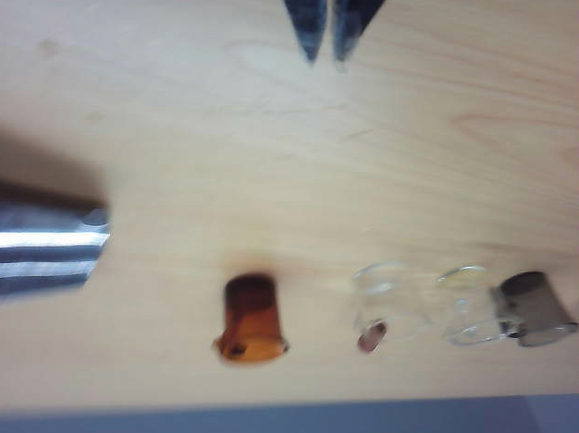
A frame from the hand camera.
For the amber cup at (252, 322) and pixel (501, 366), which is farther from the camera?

Farther: pixel (501, 366)

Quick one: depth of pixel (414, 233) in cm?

About 36.1 cm.

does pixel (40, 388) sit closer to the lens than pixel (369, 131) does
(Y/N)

N

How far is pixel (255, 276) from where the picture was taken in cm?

The camera is 38.2 cm from pixel (255, 276).

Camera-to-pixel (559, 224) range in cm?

The camera is 37.9 cm from pixel (559, 224).

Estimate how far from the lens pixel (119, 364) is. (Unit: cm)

It's 49.6 cm away.

